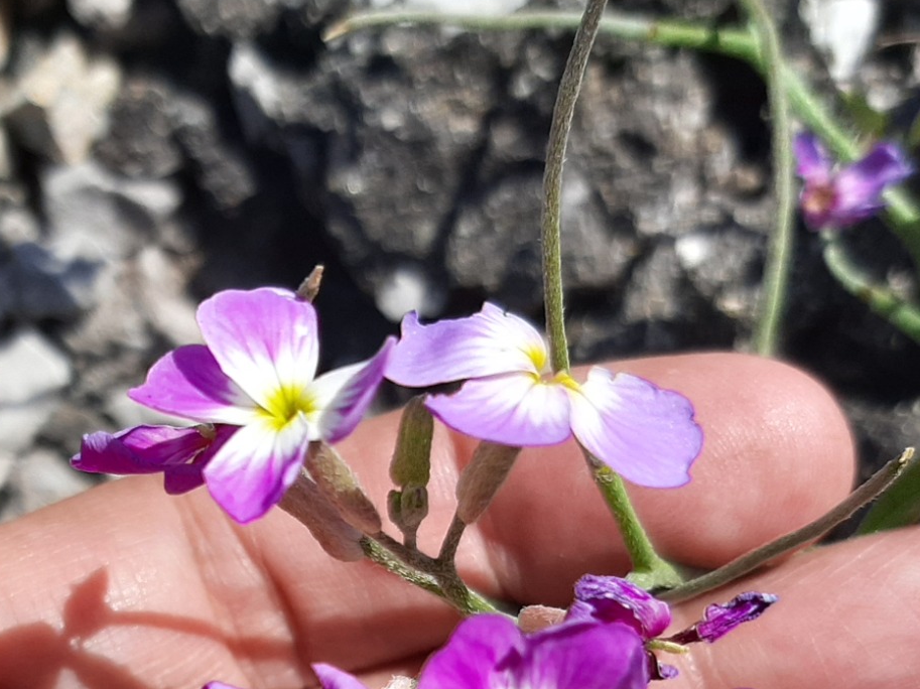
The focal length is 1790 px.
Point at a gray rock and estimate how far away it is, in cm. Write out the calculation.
Location: (105, 212)
Edges: (44, 208), (171, 216)
Span in pixels = √((171 - 44)² + (216 - 208)²) = 127 px
Real span ≈ 1.5 cm
Distance = focal length · real span / span in pixels = 1790 · 1.5 / 127 = 21.1 cm
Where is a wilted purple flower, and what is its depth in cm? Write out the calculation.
Location: (546, 396)
Edges: (399, 341), (695, 452)
Span in pixels = √((695 - 399)² + (452 - 341)²) = 316 px
Real span ≈ 2.2 cm
Distance = focal length · real span / span in pixels = 1790 · 2.2 / 316 = 12.5 cm
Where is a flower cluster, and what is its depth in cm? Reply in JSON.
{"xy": [486, 659], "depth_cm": 11.8}
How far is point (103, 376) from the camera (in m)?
0.211
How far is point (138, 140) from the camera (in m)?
0.208
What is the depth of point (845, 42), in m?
0.194
